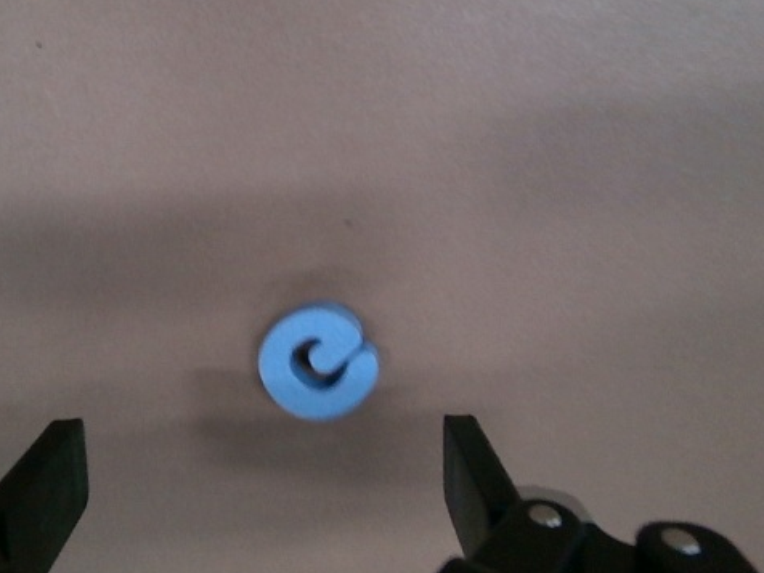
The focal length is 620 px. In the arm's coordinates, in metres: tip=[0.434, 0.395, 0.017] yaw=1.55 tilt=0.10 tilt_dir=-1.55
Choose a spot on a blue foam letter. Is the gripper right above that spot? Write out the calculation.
Blue foam letter: pixel (316, 365)
Going straight down, the gripper lands at: (273, 400)
Gap right in the image ≈ 0.014 m
Gap up in the image ≈ 0.014 m
Image right, in the arm's axes = (cos(yaw), sin(yaw)) = (cos(1.55), sin(1.55)) = (0.021, 1.000)
Image up, in the arm's axes = (-sin(yaw), cos(yaw)) = (-1.000, 0.021)
Move = gap right · image right + gap up · image up = 0.014 · (0.021, 1.000) + 0.014 · (-1.000, 0.021) = (-0.014, 0.014) m
Goal = tip + move = (0.434, 0.395) + (-0.014, 0.014) = (0.420, 0.409) m
Distance to move = √((-0.014)² + 0.014²) = 0.01980 m
Lined up (within 0.02 m)? 0.01980 < 0.02, so yes
